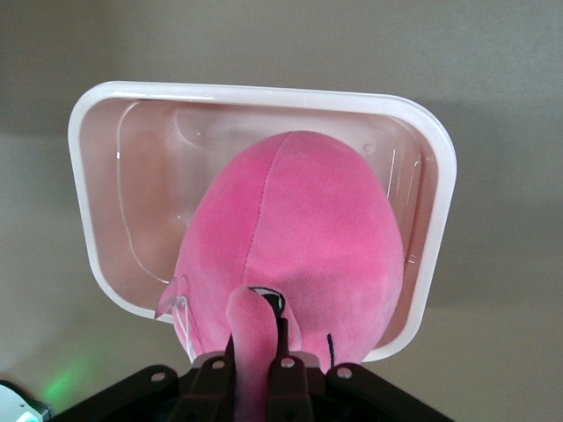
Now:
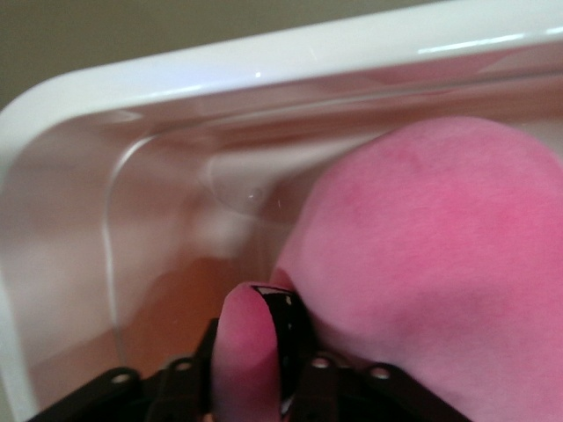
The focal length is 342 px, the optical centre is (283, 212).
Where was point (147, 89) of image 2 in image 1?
[138, 92]
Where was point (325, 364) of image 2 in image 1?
on the gripper
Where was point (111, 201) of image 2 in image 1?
[122, 125]
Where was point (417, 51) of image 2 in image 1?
[214, 98]
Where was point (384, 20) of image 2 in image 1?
[206, 88]
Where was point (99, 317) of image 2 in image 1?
[113, 176]
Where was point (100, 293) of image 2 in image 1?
[114, 165]
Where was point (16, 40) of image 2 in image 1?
[73, 17]
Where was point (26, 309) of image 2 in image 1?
[87, 163]
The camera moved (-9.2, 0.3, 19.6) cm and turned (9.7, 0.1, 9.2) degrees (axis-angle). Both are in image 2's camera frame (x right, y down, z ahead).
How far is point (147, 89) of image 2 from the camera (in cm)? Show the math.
Same point in image 1: (138, 92)
Lens distortion: small
With the camera's turn undone = (138, 92) rotated by (-9.7, -0.1, -9.2) degrees = (131, 177)
Disparity in y = 177 − 89 = 88 px
Pixels from centre = 177 − 212 = -35 px
Depth = (focal length × move down − pixels from centre × move ahead) ÷ disparity = (342 × 0.3 − (-35) × 19.6) ÷ 88 = (102.6 − (-686)) ÷ 88 = 788.6 ÷ 88 = 9.0 cm
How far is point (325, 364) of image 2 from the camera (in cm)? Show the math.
Same point in image 1: it moves with the camera, so can't triangulate
Estimated depth ≈ 11.3 cm
